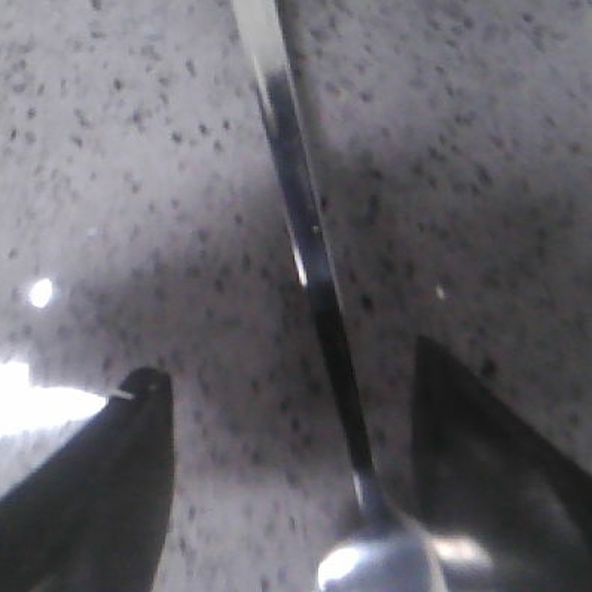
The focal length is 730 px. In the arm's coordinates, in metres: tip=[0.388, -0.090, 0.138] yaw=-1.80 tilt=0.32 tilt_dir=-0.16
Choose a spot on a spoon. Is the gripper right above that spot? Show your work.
Spoon: at (387, 555)
Going straight down, the gripper lands at: (303, 376)
Offset right in the picture ≈ 0.017 m
Offset up in the picture ≈ -0.036 m
Picture right, in the arm's axes = (cos(yaw), sin(yaw)) = (cos(-1.80), sin(-1.80)) = (-0.227, -0.974)
Picture up, in the arm's axes = (-sin(yaw), cos(yaw)) = (0.974, -0.227)
Move = offset right · picture right + offset up · picture up = 0.017 · (-0.227, -0.974) + (-0.036) · (0.974, -0.227) = (-0.039, -0.008) m
Goal = tip + move = (0.388, -0.090) + (-0.039, -0.008) = (0.349, -0.098) m
Distance to move = √((-0.039)² + (-0.008)²) = 0.040 m
Lined up (within 0.02 m)? 0.040 ≥ 0.02, so no
